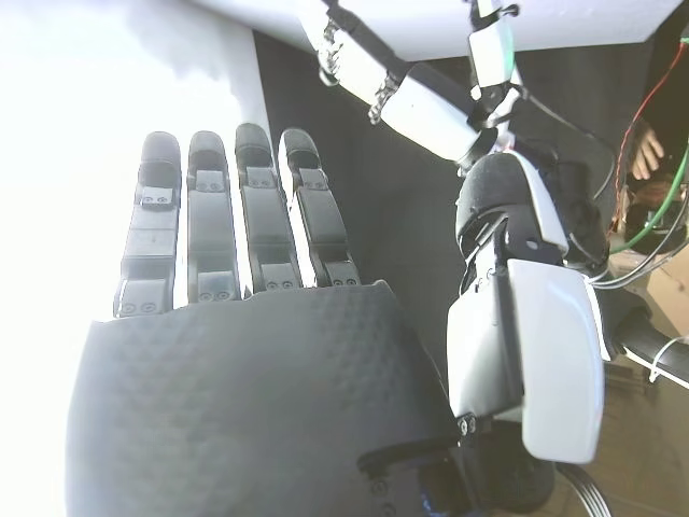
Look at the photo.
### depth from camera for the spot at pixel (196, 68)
423 mm

